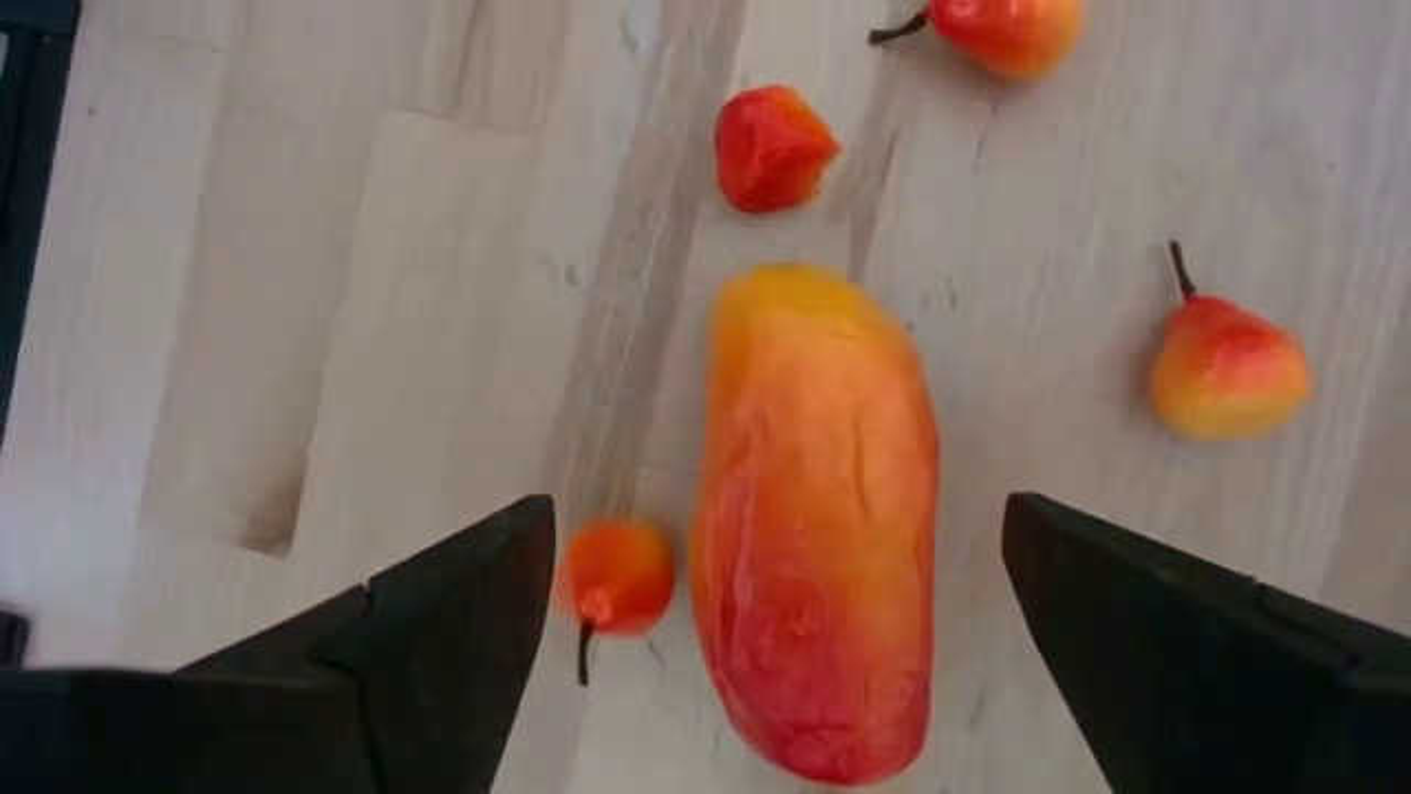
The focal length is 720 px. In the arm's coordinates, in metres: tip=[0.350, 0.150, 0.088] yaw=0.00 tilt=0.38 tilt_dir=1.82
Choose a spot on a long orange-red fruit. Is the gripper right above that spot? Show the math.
Long orange-red fruit: pixel (814, 519)
Going straight down, the gripper lands at: (779, 495)
Error right in the image ~ 0.007 m
Error up in the image ~ -0.005 m
Image right, in the arm's axes = (cos(yaw), sin(yaw)) = (cos(0.00), sin(0.00)) = (1.000, 0.000)
Image up, in the arm's axes = (-sin(yaw), cos(yaw)) = (0.000, 1.000)
Move = error right * image right + error up * image up = 0.007 * (1.000, 0.000) + (-0.005) * (0.000, 1.000) = (0.007, -0.005) m
Goal = tip + move = (0.350, 0.150) + (0.007, -0.005) = (0.357, 0.145) m
Distance to move = sqrt(0.007**2 + (-0.005)**2) = 0.009 m
Lined up (within 0.02 m)? 0.009 < 0.02, so yes
